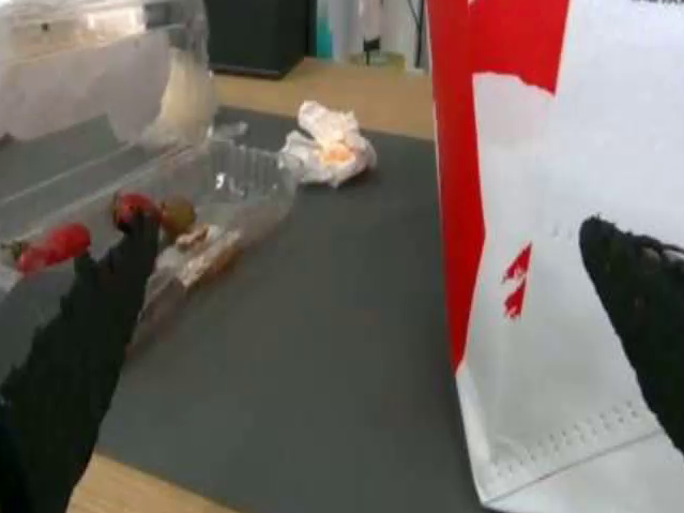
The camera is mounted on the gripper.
Q1. Is point [195, 465] nearer the camera than point [594, 150] is? Answer yes or no.
A1. no

Q2. I need to know: is point [214, 11] nearer the camera than point [532, 364] is? Answer yes or no.
A2. no

Q3. Tell me by how much point [377, 461] is farther from the camera than point [550, 96]. Measure in millimetres. Tell me briefly.
A3. Depth-wise, point [377, 461] exceeds point [550, 96] by 71 millimetres.

Q4. From this vantage point, how far off is point [282, 418] in millimetres? Tell me briefly.
A4. In this image, the depth of point [282, 418] is roughly 261 millimetres.

Q5. What's the distance between point [214, 11] and point [532, 364] in millimetres? Tell me briefly.
A5. The estimated distance from point [532, 364] to point [214, 11] is 624 millimetres.

